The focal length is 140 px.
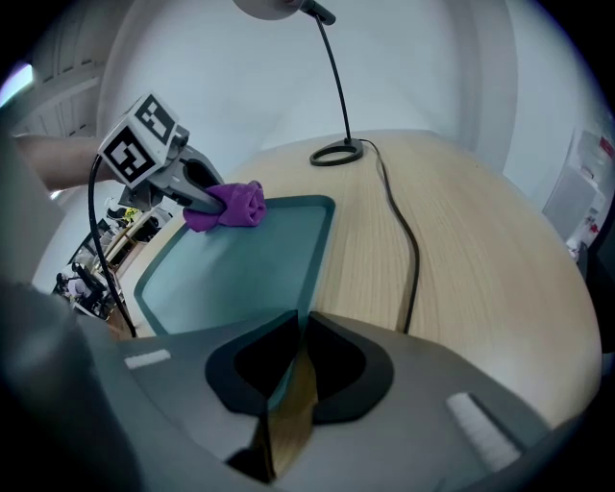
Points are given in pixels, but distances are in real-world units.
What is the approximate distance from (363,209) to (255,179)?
34.3 centimetres

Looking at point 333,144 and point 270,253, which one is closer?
point 270,253

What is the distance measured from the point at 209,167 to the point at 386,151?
0.409 metres

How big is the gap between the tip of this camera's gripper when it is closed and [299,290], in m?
0.022

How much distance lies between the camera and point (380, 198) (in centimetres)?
19.2

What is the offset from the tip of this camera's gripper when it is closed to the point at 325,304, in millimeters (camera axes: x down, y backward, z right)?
(-2, -10, 22)

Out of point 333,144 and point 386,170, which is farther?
point 333,144

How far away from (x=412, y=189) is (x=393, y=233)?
0.108 m

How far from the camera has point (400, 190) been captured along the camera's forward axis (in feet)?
0.635

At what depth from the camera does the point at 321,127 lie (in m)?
0.611

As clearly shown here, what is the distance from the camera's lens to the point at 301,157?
432 millimetres

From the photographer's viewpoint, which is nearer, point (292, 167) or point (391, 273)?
point (391, 273)

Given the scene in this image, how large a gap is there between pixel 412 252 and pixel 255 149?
3.201 feet

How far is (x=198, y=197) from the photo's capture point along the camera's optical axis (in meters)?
0.169

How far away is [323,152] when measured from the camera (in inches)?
15.15

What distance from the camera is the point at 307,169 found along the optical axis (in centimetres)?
33.6

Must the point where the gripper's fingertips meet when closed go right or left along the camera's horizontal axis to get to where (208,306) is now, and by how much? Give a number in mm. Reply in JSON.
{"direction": "left", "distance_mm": 104}

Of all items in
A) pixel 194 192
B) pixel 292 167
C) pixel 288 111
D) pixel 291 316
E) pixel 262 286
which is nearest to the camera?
pixel 291 316

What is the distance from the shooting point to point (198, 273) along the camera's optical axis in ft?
0.576

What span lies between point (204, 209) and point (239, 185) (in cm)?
6.6

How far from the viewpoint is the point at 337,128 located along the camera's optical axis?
1.950ft

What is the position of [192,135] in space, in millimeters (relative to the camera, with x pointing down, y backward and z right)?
(-804, -745, -847)

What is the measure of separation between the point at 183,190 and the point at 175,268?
0.469 ft

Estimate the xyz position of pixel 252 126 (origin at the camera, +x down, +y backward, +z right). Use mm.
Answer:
(-682, -674, -321)

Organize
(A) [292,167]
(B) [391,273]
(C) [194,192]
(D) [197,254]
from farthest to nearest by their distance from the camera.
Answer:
(A) [292,167], (D) [197,254], (C) [194,192], (B) [391,273]

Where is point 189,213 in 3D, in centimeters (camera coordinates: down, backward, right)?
(-4.8, -19.1, -18.8)

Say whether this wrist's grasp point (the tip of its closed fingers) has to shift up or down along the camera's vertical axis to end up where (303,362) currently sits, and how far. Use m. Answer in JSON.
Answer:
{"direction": "down", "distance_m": 0.048}
